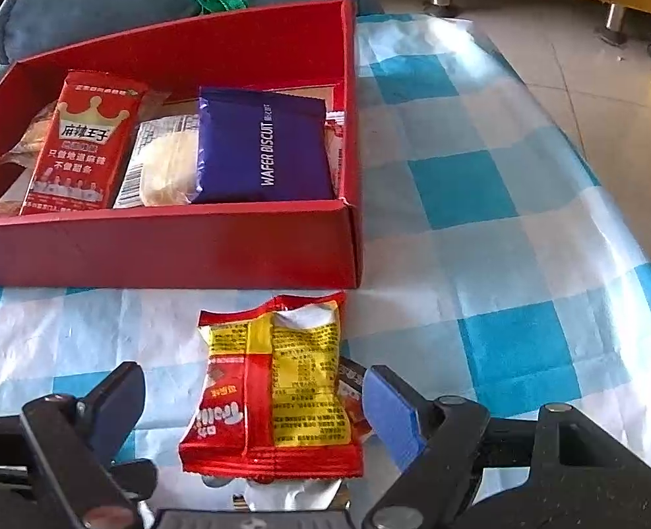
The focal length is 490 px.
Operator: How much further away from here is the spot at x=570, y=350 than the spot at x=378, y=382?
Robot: About 0.100 meters.
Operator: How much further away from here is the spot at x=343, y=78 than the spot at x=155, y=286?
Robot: About 0.076 meters.
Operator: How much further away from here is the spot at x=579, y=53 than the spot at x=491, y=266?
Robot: About 0.543 meters.
